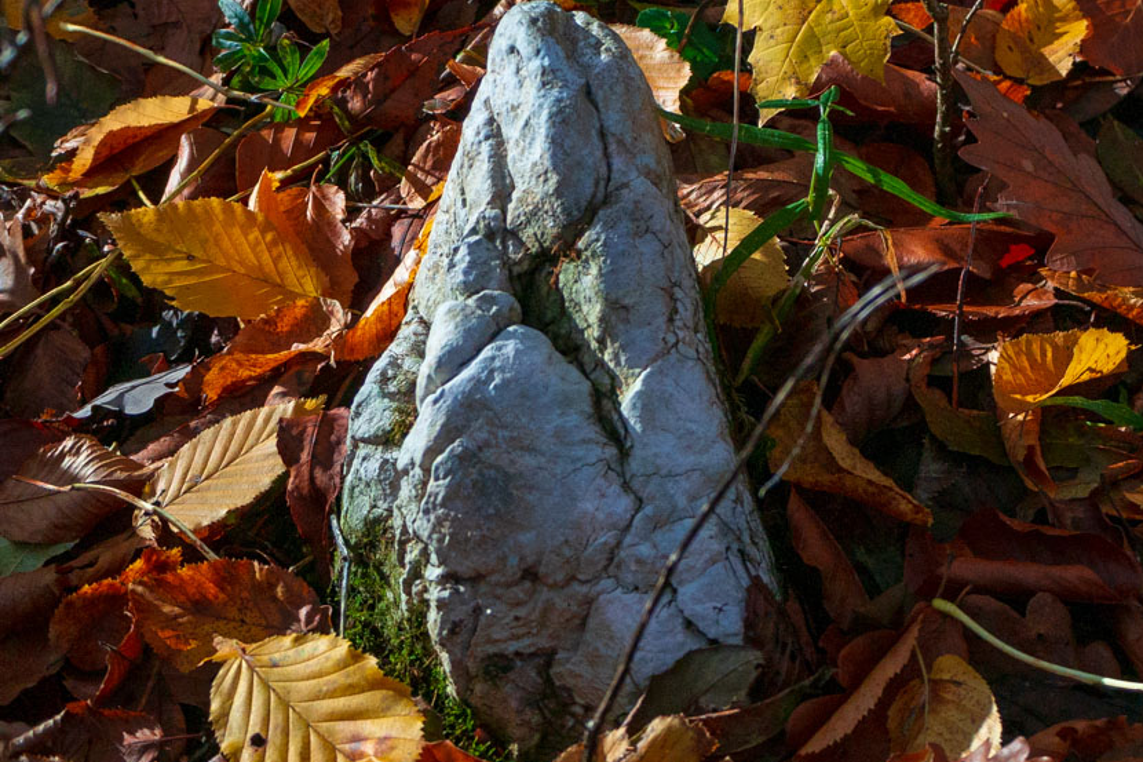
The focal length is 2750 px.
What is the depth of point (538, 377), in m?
0.912
